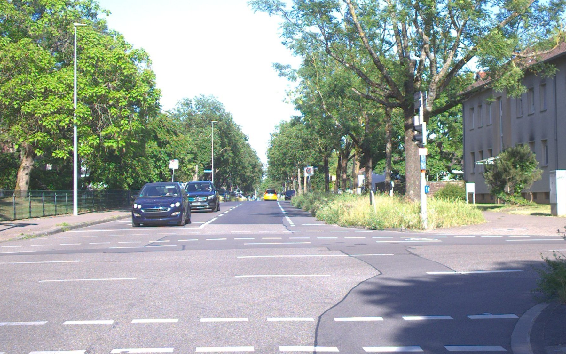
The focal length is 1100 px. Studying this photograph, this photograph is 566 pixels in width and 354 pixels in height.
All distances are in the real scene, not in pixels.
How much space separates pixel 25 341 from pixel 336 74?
53120mm

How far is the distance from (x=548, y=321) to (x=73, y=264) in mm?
10596

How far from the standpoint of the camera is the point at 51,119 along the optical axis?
5578 cm

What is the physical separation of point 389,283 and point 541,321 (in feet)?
13.9

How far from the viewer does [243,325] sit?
1107 cm

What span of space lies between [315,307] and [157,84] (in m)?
39.3

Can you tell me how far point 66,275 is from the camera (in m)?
17.3

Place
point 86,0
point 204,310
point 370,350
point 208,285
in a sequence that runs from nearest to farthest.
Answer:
point 370,350
point 204,310
point 208,285
point 86,0

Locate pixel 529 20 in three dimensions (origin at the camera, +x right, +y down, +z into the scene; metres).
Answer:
(8.75, -5.49, 38.84)

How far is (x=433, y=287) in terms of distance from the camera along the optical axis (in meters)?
14.5

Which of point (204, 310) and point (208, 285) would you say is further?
point (208, 285)

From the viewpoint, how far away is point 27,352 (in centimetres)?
953

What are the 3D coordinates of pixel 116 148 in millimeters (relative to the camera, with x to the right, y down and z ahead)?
(-9039, -1545, 59419)

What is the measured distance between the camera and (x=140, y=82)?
5176cm

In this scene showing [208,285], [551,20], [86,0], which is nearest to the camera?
[208,285]

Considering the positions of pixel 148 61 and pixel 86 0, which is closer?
pixel 148 61

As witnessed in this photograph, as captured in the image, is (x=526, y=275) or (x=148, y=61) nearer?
(x=526, y=275)

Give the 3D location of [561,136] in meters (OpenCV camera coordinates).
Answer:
(13.62, -1.94, 53.50)

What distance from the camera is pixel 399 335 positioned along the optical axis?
10.3 m

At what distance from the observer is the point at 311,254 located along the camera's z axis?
68.8 feet

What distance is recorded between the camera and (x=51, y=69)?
52117mm

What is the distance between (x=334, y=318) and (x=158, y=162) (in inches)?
2146

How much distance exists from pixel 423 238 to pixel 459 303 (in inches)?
529
